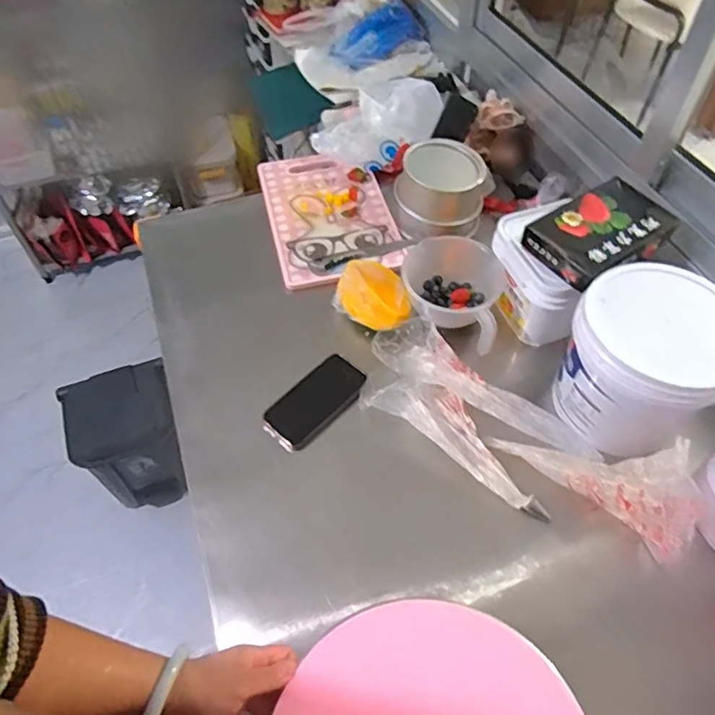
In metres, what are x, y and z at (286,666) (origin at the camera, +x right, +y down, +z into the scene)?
(-0.066, 0.290, 0.541)

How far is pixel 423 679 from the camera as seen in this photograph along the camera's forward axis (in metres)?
0.525

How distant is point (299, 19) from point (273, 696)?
153.4cm

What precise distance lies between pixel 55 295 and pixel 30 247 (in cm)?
17.5

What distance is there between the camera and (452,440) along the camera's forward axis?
0.767 meters

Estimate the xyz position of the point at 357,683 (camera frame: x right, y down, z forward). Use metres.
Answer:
(0.000, 0.299, 0.528)

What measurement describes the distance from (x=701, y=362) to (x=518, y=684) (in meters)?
0.418

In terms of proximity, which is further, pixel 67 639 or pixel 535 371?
pixel 535 371

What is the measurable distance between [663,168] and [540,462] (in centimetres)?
50.3

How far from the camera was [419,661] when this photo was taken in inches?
21.05

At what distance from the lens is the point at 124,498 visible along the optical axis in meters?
1.480

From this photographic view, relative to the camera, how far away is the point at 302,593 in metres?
0.745

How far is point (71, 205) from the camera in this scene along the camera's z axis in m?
1.842

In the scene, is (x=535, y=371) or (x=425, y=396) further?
(x=535, y=371)

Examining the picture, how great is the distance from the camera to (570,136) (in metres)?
1.157

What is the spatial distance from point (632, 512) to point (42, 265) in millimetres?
1933

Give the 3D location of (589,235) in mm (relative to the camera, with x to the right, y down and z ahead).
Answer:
(321, -169, 792)

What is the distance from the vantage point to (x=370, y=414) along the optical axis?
0.820m

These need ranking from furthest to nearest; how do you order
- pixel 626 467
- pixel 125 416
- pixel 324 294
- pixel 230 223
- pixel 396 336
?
pixel 125 416, pixel 230 223, pixel 324 294, pixel 396 336, pixel 626 467

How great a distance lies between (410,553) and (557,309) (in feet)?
1.281

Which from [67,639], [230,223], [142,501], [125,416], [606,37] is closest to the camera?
[67,639]

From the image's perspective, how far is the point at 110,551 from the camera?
143.8cm

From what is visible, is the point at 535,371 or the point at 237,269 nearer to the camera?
the point at 535,371
